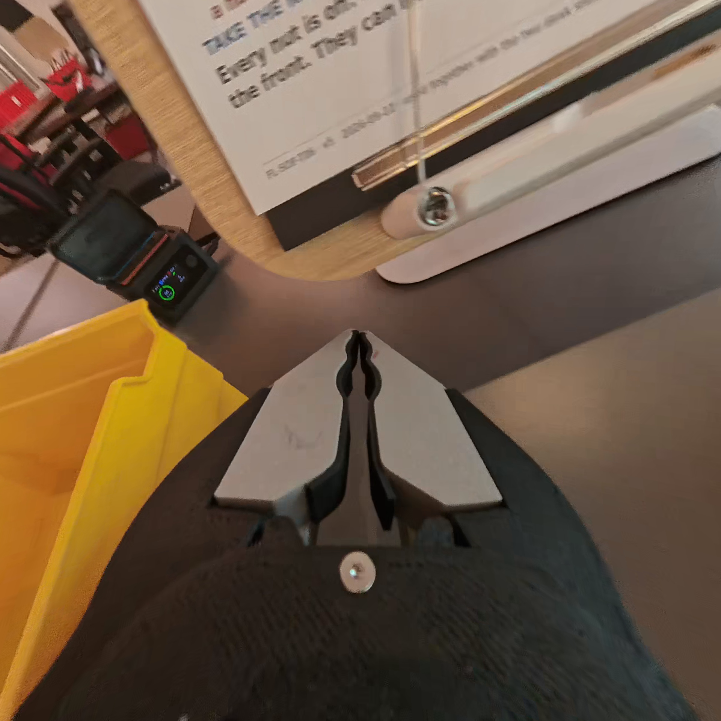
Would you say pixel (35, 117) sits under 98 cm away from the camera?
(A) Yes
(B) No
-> B
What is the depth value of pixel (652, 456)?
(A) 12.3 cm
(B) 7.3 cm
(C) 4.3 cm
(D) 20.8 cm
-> A
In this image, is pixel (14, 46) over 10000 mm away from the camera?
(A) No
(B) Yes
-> A
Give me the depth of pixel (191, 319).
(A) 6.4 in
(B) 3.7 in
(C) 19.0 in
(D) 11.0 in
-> D
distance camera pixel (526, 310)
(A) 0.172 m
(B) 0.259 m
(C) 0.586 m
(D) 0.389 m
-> A
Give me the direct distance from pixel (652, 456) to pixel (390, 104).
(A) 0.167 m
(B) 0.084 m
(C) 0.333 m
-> A
